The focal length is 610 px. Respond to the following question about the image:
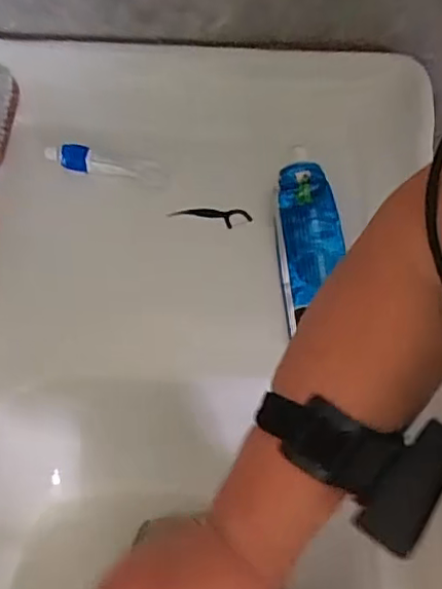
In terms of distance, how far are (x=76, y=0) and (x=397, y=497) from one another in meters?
0.475

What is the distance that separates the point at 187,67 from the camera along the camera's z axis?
0.584 m

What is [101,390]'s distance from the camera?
1.592 ft

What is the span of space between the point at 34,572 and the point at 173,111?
40.6 cm

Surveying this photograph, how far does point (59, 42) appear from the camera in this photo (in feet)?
1.929

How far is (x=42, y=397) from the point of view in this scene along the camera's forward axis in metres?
0.470

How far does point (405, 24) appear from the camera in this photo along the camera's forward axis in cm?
57.5

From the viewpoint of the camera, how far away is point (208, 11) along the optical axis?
57.0 cm

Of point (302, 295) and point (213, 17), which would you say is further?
point (213, 17)

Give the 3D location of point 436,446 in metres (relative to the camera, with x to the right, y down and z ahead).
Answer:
(0.114, 0.081, 0.309)

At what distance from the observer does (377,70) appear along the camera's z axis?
1.871ft

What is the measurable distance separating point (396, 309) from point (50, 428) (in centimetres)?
30.3

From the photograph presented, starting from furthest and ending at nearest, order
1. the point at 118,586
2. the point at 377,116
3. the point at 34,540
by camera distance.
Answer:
the point at 377,116, the point at 34,540, the point at 118,586

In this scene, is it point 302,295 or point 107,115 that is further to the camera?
point 107,115

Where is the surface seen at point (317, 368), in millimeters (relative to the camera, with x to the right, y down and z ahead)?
(50, 39, 311)

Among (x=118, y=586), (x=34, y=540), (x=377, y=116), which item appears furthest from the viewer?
(x=377, y=116)

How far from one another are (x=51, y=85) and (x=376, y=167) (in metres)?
0.293

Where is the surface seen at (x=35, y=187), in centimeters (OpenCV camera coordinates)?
(-15.6, -8.5, 55.9)

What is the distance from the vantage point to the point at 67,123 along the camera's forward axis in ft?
1.938

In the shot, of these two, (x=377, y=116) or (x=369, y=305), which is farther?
(x=377, y=116)

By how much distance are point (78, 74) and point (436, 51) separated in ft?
1.060

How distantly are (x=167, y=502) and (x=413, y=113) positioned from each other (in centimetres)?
40.0

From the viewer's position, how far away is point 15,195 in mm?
554
